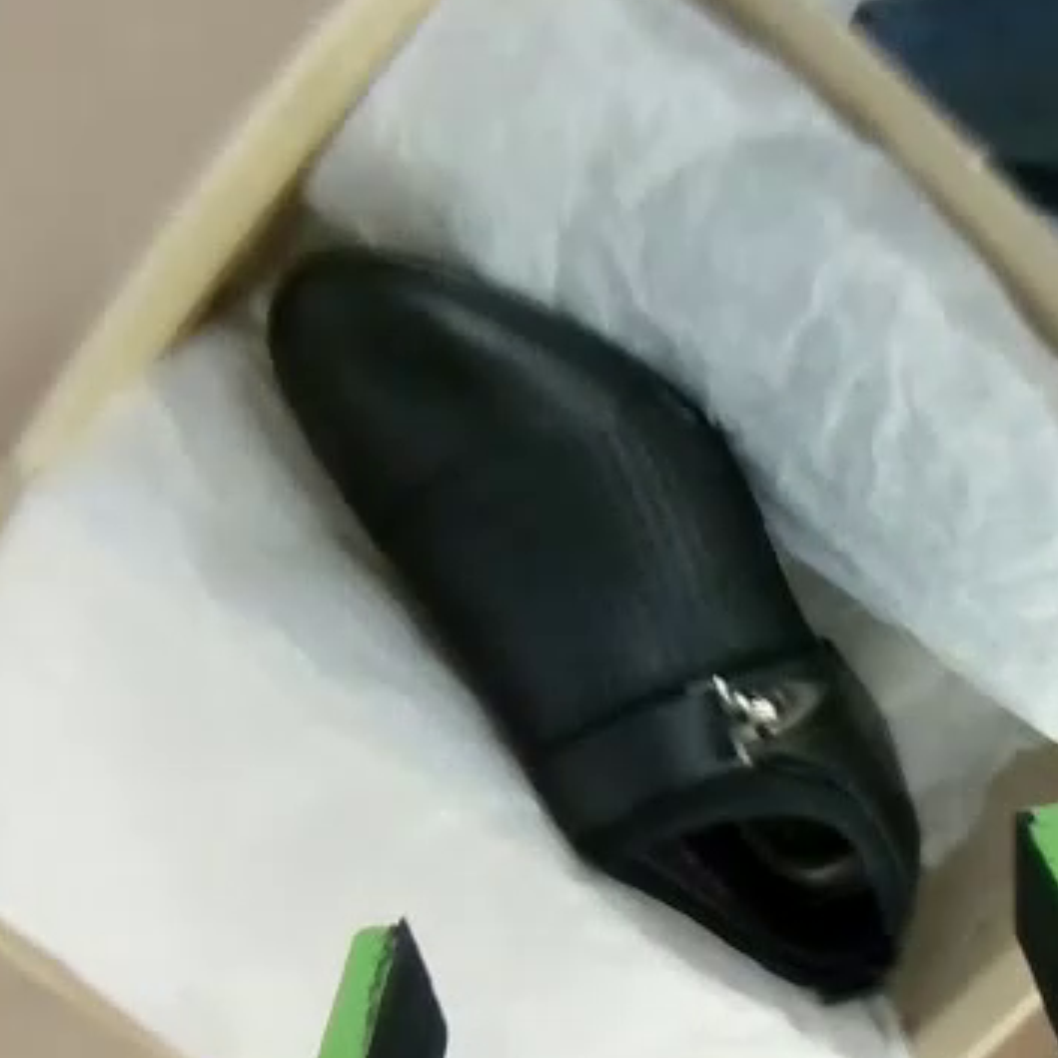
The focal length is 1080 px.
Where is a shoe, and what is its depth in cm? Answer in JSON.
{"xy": [585, 645], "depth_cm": 27.1}
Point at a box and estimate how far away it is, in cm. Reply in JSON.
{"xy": [145, 328], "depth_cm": 24.8}
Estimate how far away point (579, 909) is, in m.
0.293
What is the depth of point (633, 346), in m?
0.275
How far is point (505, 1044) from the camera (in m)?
0.308
